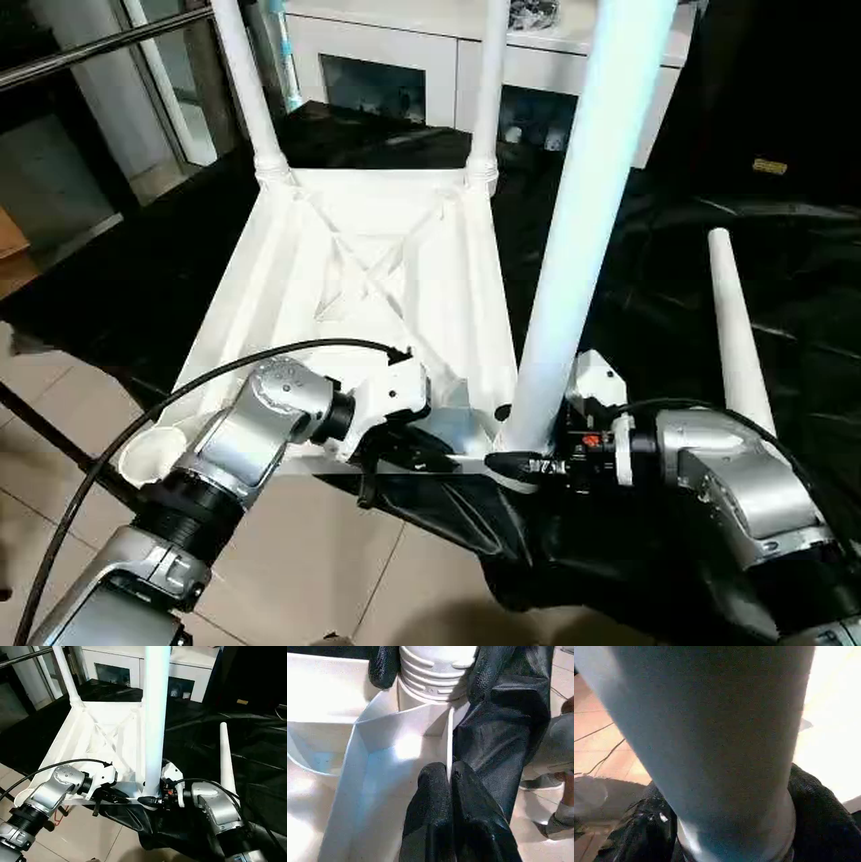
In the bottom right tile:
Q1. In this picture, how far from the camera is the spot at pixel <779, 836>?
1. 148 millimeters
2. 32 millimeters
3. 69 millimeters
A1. 3

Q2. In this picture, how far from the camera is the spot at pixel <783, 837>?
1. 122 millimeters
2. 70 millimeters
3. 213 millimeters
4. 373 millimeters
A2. 2

